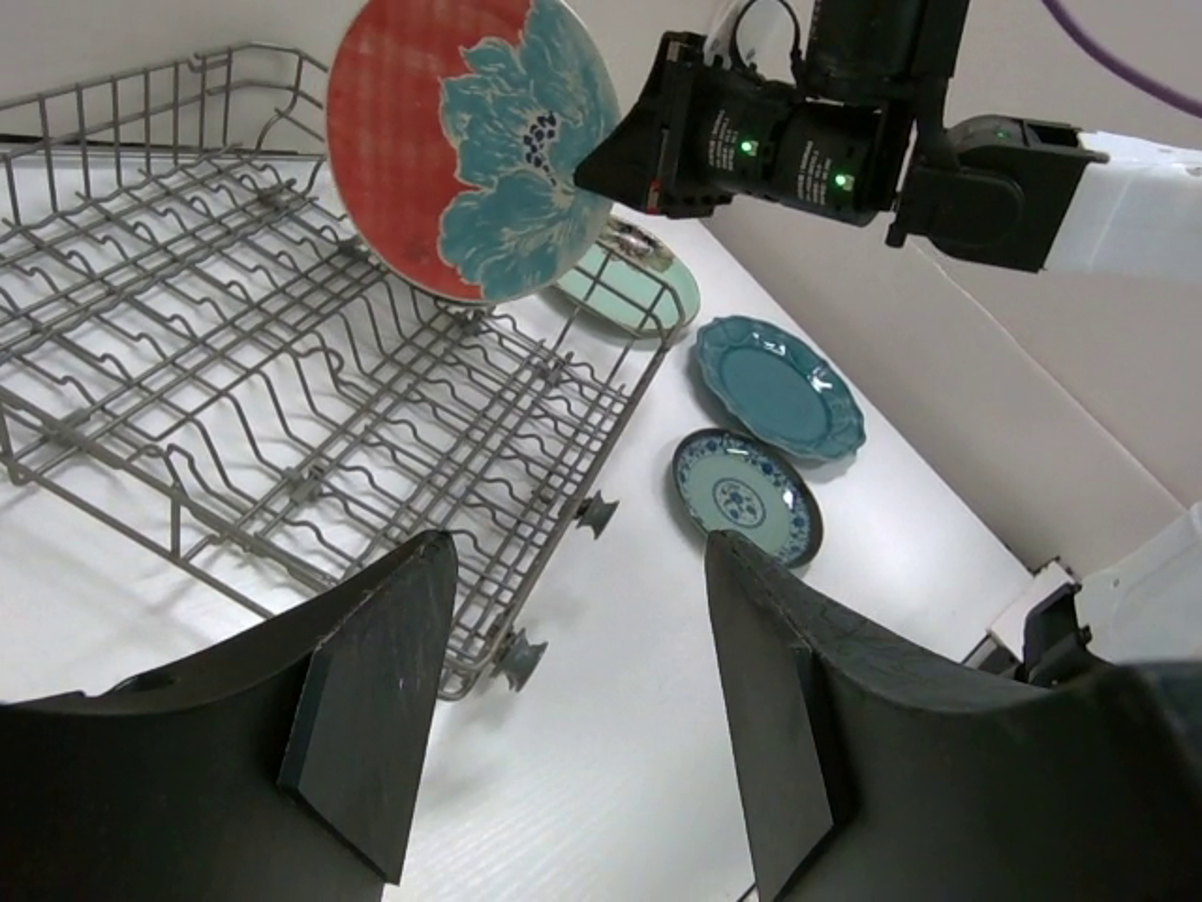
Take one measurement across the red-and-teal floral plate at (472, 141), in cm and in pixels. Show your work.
Physical span ≈ 18.7 cm
Edge pixels: (329, 152), (590, 152)
Apparent span = 590 - 329 = 261 px
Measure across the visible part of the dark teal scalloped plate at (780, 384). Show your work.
Physical span ≈ 20.5 cm
Edge pixels: (703, 327), (856, 452)
Apparent span = √((856 - 703)² + (452 - 327)²) = 198 px
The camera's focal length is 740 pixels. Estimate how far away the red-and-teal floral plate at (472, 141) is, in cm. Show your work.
Distance = focal length · physical span / apparent span = 740 · 18.7 / 261 = 53.0 cm
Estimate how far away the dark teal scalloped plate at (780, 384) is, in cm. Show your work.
Distance = focal length · physical span / apparent span = 740 · 20.5 / 198 = 76.6 cm
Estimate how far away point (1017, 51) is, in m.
0.713
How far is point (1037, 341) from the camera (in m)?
0.771
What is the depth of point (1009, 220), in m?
0.351
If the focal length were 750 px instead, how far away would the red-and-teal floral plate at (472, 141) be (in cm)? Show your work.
Distance = focal length · physical span / apparent span = 750 · 18.7 / 261 = 53.7 cm
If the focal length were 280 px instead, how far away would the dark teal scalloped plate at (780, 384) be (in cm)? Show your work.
Distance = focal length · physical span / apparent span = 280 · 20.5 / 198 = 29.0 cm
